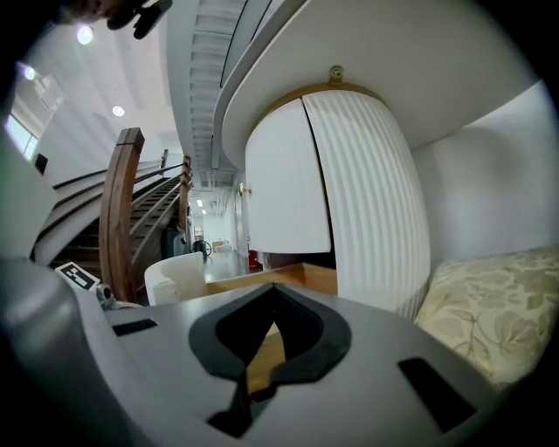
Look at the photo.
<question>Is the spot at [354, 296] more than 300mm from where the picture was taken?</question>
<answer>No</answer>
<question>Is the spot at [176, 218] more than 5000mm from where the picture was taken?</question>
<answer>No</answer>
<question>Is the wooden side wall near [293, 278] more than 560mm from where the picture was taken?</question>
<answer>No</answer>
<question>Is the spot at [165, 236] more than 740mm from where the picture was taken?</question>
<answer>Yes</answer>
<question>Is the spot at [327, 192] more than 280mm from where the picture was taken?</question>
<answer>No</answer>
